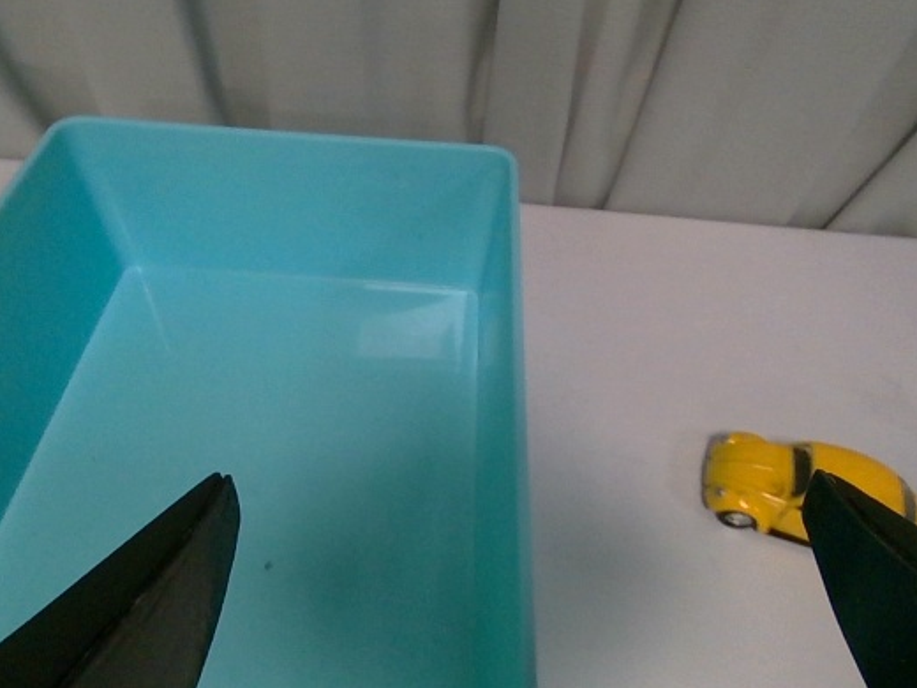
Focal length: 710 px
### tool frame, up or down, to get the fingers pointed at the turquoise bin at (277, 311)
It's down.

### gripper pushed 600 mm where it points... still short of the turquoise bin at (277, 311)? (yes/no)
no

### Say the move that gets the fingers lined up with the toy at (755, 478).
That's 141 mm right and 162 mm down.

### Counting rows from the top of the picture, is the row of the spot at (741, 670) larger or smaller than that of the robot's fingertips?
The row number is larger for the spot at (741, 670).

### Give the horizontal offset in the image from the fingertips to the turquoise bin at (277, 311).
That's 108 mm left.

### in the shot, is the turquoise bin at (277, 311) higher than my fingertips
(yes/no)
Yes.

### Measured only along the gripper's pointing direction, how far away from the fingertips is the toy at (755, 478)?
Roughly 180 mm ahead of the tips.

